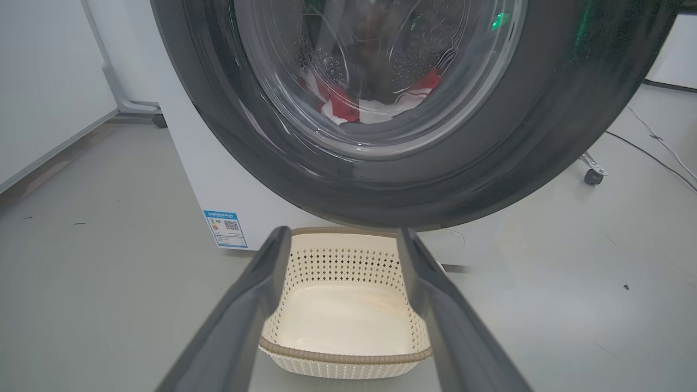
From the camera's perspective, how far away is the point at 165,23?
0.924 ft

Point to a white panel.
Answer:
(43, 81)

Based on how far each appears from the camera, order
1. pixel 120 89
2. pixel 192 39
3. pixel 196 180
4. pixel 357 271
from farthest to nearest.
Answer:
pixel 120 89
pixel 357 271
pixel 196 180
pixel 192 39

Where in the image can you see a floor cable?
(654,155)

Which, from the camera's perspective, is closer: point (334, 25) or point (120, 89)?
point (334, 25)

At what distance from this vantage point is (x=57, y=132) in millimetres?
769

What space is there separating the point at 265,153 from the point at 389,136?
0.182 metres

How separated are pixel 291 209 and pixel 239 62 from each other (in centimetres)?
24.6

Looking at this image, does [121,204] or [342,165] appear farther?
[121,204]

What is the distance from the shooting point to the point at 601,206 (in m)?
0.832

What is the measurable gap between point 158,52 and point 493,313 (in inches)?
27.73

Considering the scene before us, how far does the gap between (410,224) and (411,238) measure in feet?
0.876

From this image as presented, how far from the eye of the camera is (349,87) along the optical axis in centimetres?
41.8

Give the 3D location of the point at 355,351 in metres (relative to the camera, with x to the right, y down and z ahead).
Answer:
(0.011, 0.241, 0.452)

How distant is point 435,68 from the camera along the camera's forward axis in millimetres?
357

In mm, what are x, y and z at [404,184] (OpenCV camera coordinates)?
(80, -38, 383)

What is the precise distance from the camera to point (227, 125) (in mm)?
354

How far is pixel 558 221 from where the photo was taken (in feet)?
2.499

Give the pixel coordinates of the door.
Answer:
[545, 136]

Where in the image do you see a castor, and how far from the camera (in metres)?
[593,177], 0.906 metres

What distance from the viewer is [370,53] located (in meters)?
0.378
